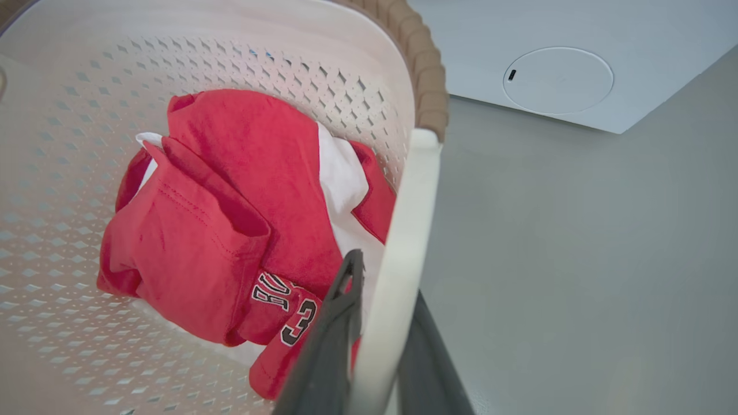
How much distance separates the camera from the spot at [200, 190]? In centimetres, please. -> ~17.6 centimetres.
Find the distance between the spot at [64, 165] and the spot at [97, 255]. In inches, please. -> ~2.9 inches.
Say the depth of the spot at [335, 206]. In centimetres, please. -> ~18.1 centimetres.
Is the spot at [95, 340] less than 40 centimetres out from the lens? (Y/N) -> Y.
